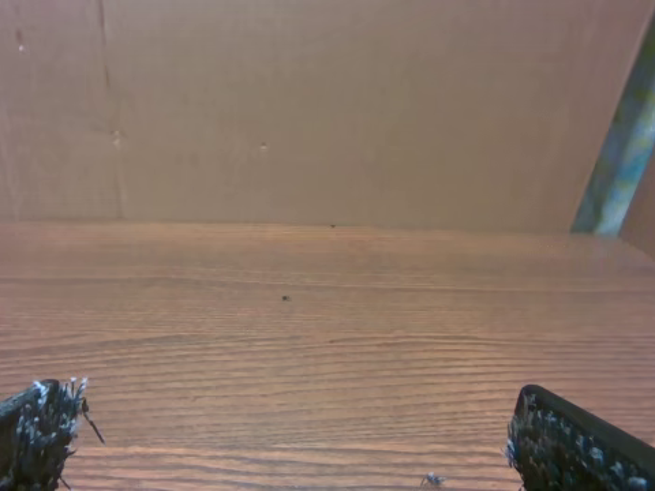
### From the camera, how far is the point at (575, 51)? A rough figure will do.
58 centimetres

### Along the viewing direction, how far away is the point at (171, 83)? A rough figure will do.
54 centimetres

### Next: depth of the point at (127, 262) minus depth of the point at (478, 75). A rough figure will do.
-8 centimetres

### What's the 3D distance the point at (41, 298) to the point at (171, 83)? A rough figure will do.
29 centimetres

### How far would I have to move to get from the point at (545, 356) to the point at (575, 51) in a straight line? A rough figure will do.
40 centimetres

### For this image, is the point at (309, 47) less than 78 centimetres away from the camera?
yes

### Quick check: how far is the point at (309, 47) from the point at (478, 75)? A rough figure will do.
22 centimetres

